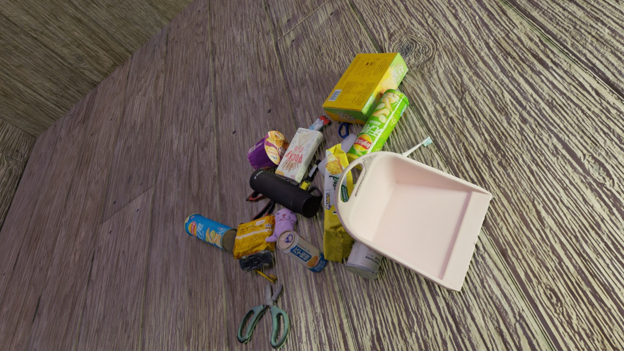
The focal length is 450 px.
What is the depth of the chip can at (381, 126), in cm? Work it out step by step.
Opposite edges: (395, 89), (349, 162)
Real span across the line of sight ≈ 21.9 cm
Span in pixels = √((395 − 349)² + (162 − 89)²) = 86 px
Depth = focal length × real span / span in pixels = 450 × 21.9 / 86 = 114.6 cm
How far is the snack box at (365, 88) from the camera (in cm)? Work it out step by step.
Opposite edges: (391, 52), (341, 122)
Real span across the line of sight ≈ 23.9 cm
Span in pixels = √((391 − 341)² + (122 − 52)²) = 86 px
Depth = focal length × real span / span in pixels = 450 × 23.9 / 86 = 125.1 cm
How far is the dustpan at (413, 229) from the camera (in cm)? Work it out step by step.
Opposite edges: (337, 185), (476, 242)
Real span across the line of sight ≈ 29.2 cm
Span in pixels = √((476 − 337)² + (242 − 185)²) = 150 px
Depth = focal length × real span / span in pixels = 450 × 29.2 / 150 = 87.6 cm
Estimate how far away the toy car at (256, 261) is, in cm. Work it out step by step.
Opposite edges: (239, 265), (273, 256)
Real span across the line of sight ≈ 9.0 cm
Span in pixels = √((273 − 239)² + (265 − 256)²) = 35 px
Depth = focal length × real span / span in pixels = 450 × 9.0 / 35 = 115.7 cm
